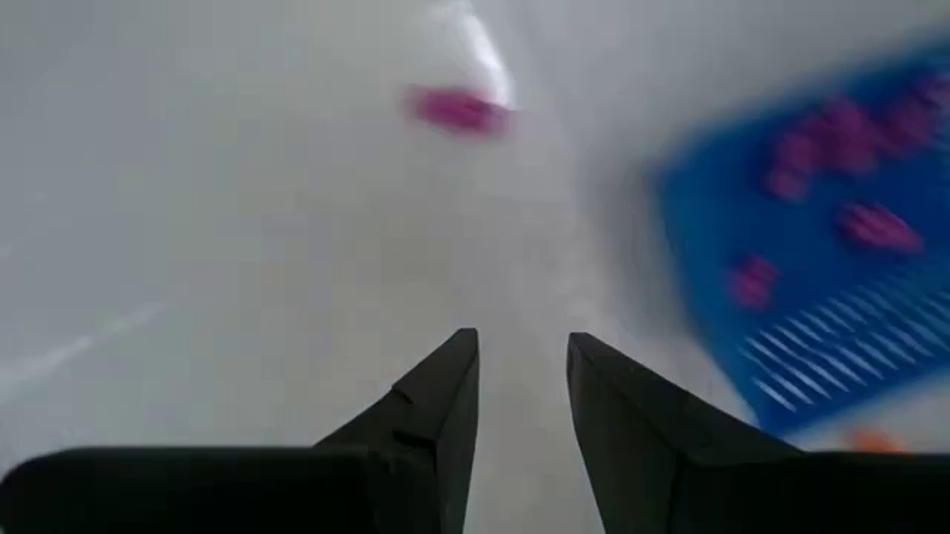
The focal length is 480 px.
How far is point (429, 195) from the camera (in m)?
0.200
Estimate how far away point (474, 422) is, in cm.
9.2
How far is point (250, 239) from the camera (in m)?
0.196
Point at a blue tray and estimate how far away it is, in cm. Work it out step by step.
Pixel: (846, 338)
Opposite edges: (790, 103), (902, 382)
Apparent span = sqrt((902 - 790)**2 + (382 - 103)**2) = 301 px
True span ~ 11.4 cm
Distance = focal length * true span / apparent span = 480 * 11.4 / 301 = 18.2 cm
